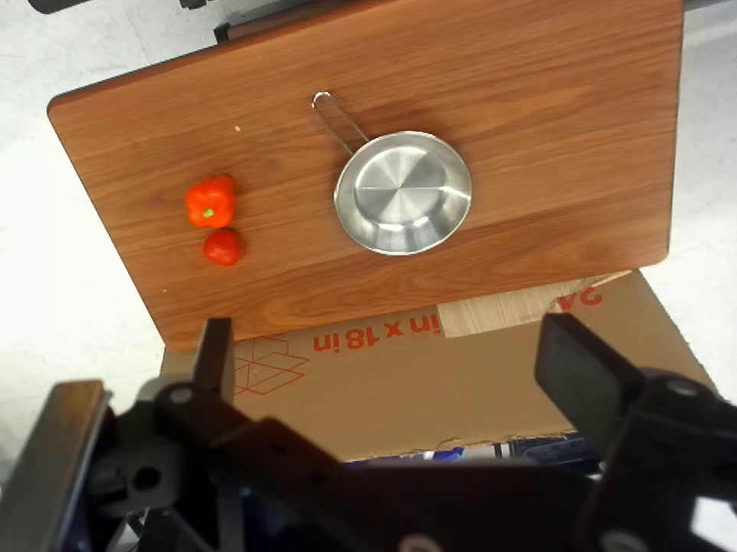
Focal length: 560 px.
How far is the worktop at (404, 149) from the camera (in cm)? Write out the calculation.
True span: about 59.5 cm
Edge pixels: (94, 205), (678, 100)
Span in the image = sqrt((678 - 94)^2 + (205 - 100)^2) = 593 px
Depth = focal length * true span / span in the image = 560 * 59.5 / 593 = 56.2 cm
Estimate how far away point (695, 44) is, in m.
1.18
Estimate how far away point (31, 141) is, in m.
1.36
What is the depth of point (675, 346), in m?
0.57
